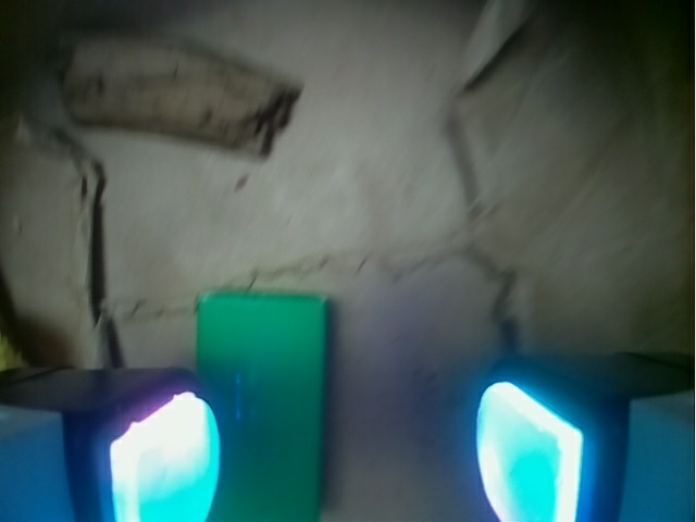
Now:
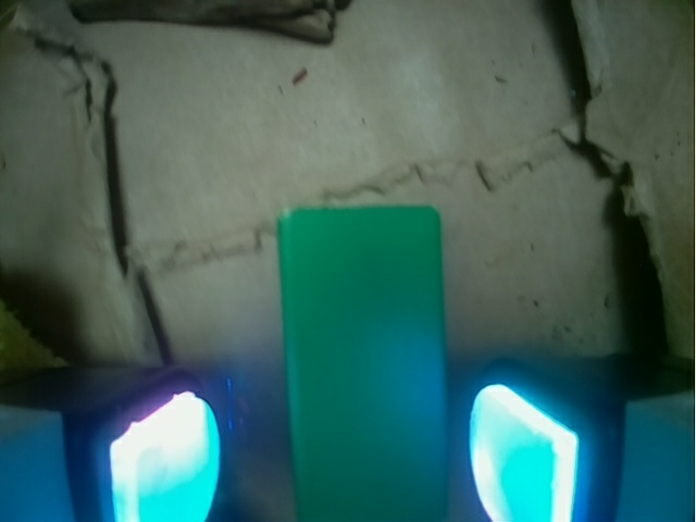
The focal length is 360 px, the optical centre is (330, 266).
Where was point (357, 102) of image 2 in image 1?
[285, 204]
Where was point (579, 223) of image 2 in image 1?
[472, 314]
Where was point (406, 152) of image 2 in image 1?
[322, 246]
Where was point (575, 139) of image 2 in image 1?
[467, 244]
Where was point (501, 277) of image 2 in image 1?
[398, 354]
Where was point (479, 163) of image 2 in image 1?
[384, 258]
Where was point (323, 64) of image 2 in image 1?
[261, 173]
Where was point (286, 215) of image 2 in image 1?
[204, 297]
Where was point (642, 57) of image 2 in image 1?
[544, 170]
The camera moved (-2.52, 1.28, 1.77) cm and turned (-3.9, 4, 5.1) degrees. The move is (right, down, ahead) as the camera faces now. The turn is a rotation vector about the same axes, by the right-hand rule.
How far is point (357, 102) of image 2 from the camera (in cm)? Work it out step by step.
Same point in image 1: (285, 204)
Lens distortion: small
With the camera's turn undone = (285, 204) rotated by (3.9, -4, -5.1) degrees = (252, 183)
Disparity in x = 252 − 357 = -105 px
Pixels from centre = 252 − 330 = -78 px
Depth = (focal length × move right − pixels from centre × move ahead) / disparity = (360 × (-2.52) − (-78) × 1.77) / (-105) = (-907.2 − (-138.06)) / (-105) = -769.14 / (-105) = 7.3 cm
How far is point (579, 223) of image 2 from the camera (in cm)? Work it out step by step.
Same point in image 1: (472, 314)
Lens distortion: too large to triangulate
Estimated depth ≈ 7.8 cm
